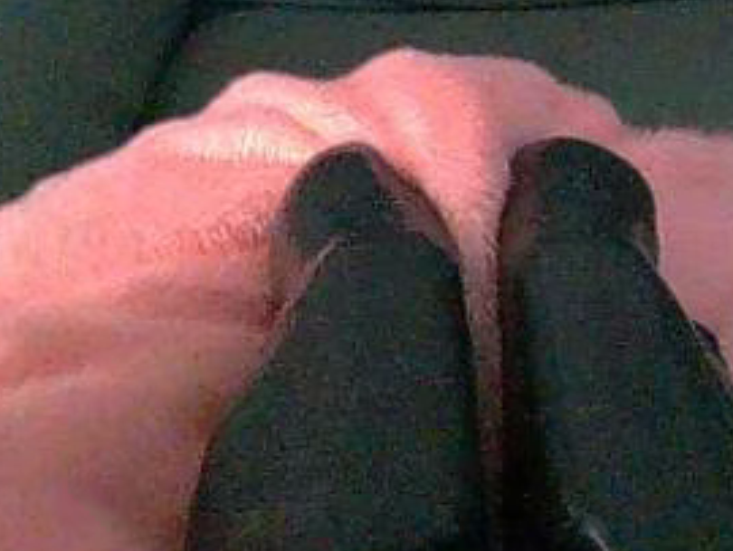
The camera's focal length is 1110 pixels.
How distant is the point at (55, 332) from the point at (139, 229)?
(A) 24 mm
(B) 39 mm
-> A
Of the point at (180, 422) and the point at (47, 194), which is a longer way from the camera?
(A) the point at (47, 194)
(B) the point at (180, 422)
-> A
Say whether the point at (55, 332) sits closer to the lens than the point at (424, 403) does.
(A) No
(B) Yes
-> A
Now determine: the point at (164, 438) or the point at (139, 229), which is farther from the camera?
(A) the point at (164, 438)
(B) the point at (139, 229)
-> B
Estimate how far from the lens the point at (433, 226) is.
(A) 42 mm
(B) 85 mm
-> B
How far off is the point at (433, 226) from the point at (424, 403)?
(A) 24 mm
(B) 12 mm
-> A
